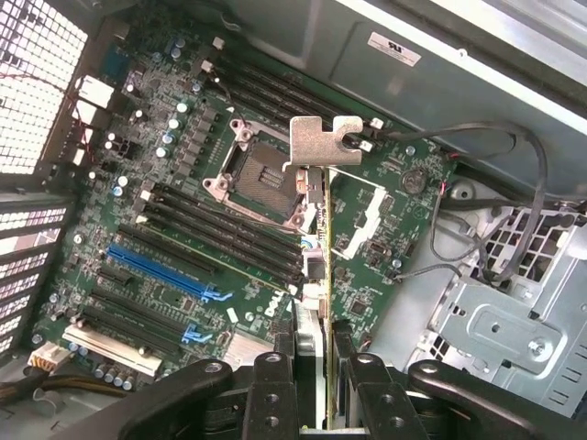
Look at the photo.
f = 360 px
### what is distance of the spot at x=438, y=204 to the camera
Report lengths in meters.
0.305 m

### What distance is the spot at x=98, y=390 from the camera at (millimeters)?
316 mm

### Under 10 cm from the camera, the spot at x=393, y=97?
no

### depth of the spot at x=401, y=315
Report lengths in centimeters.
34.7 cm

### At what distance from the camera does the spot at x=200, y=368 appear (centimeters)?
10.1 cm

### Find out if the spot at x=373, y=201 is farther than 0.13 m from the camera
yes

